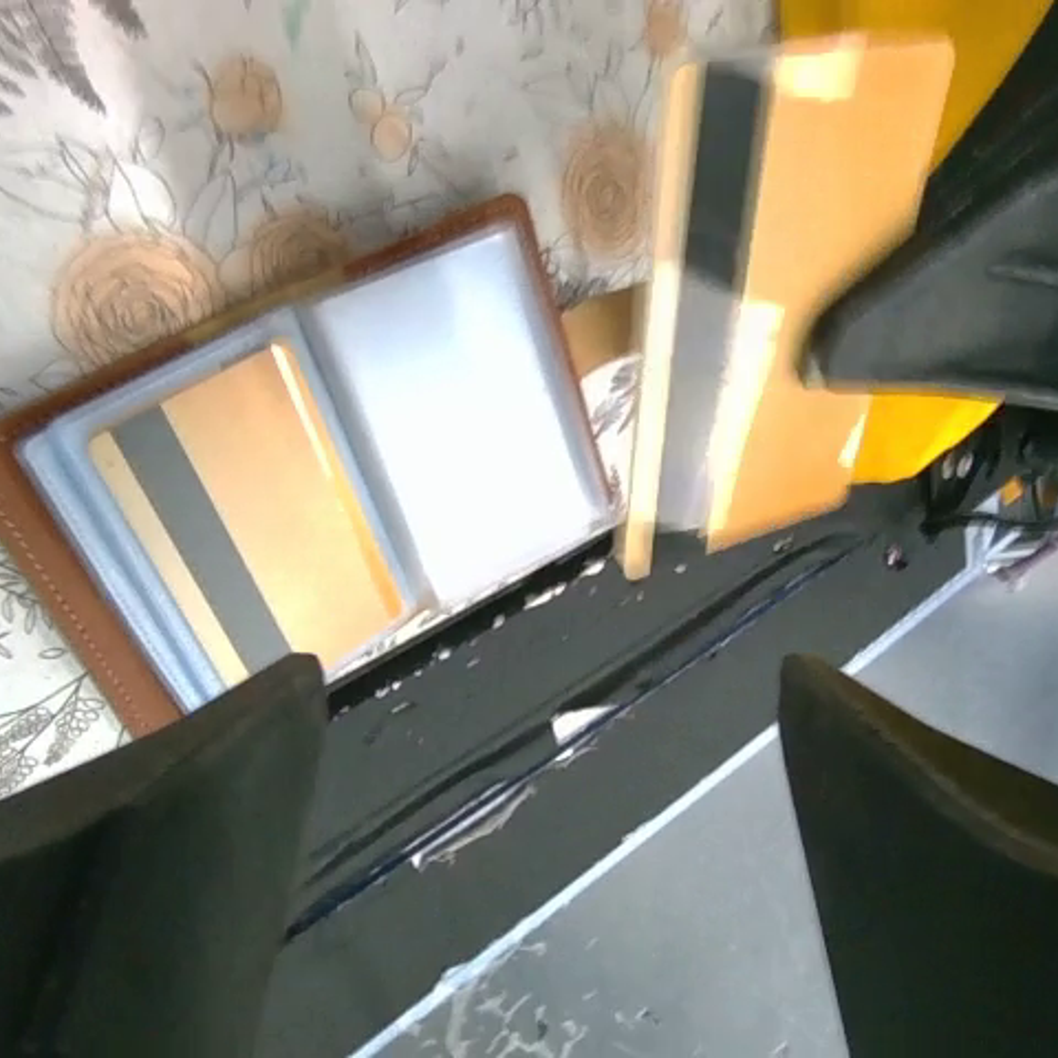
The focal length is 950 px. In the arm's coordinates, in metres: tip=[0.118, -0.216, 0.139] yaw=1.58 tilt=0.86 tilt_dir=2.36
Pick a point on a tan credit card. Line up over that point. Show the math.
Tan credit card: pixel (223, 472)
Where the gripper would land: (256, 500)
Offset right in the picture ≈ -0.008 m
Offset up in the picture ≈ 0.009 m
Picture right, in the arm's axes = (cos(yaw), sin(yaw)) = (cos(1.58), sin(1.58)) = (-0.009, 1.000)
Picture up, in the arm's axes = (-sin(yaw), cos(yaw)) = (-1.000, -0.009)
Move = offset right × picture right + offset up × picture up = -0.008 × (-0.009, 1.000) + 0.009 × (-1.000, -0.009) = (-0.009, -0.008) m
Goal = tip + move = (0.118, -0.216) + (-0.009, -0.008) = (0.109, -0.224) m
Distance to move = √((-0.009)² + (-0.008)²) = 0.012 m
Lined up already (within 0.02 m)? 0.012 < 0.02, so yes
